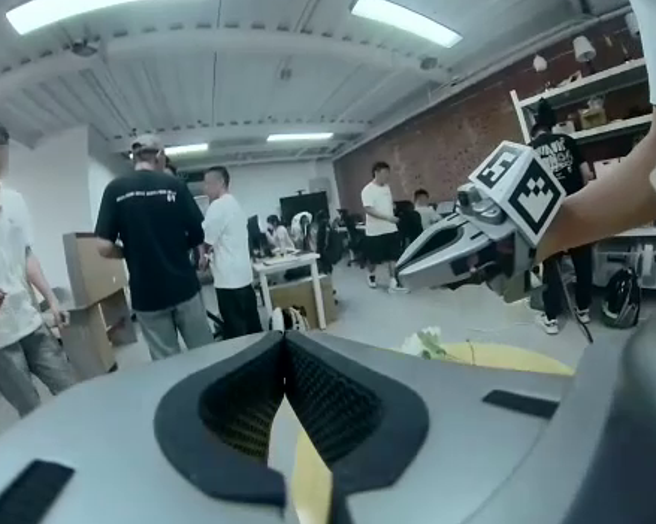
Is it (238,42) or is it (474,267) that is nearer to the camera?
(474,267)

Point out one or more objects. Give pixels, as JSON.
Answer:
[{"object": "yellow table", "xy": [513, 359]}]

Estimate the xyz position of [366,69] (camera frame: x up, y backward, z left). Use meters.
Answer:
(2.417, -2.310, -0.626)

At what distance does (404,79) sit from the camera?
2.66m

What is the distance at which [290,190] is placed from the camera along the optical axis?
4.67 meters

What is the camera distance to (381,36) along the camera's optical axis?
1.72m

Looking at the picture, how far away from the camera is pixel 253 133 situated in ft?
10.73

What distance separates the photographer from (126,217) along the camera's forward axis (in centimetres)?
75.9

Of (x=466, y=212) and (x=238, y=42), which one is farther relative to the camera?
(x=238, y=42)

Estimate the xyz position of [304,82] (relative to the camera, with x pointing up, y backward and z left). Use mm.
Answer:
(2333, -2389, 212)

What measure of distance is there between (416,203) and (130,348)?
409.0 centimetres

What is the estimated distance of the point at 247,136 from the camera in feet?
10.85

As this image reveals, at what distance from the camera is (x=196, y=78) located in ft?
5.57

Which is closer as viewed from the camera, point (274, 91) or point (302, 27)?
point (302, 27)

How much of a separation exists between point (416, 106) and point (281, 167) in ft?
9.44

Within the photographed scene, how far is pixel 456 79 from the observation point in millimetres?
2515

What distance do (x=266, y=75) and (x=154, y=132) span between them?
2.08 m

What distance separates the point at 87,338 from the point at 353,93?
4420 mm
